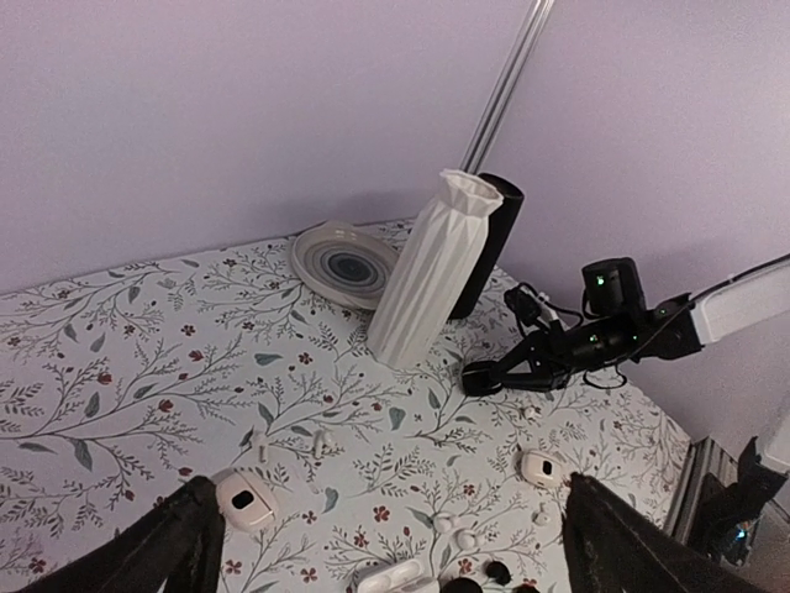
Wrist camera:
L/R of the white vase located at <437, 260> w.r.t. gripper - right
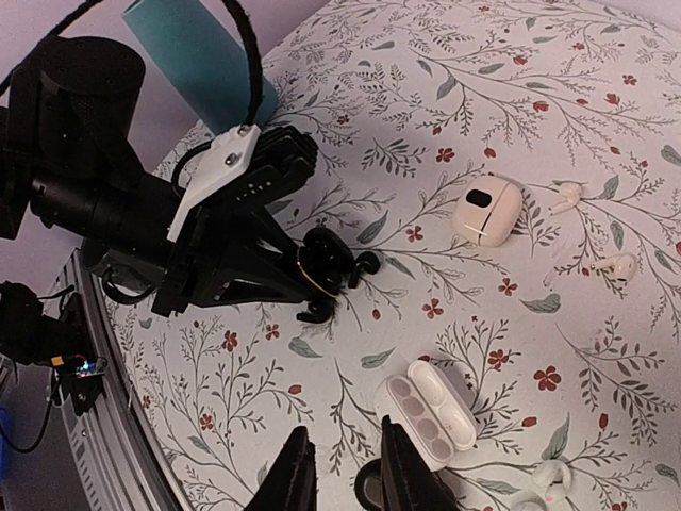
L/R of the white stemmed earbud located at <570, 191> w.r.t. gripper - right
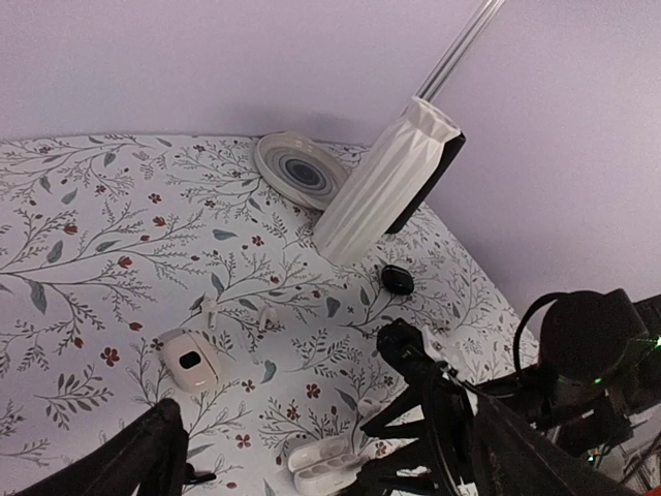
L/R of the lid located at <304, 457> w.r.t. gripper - left
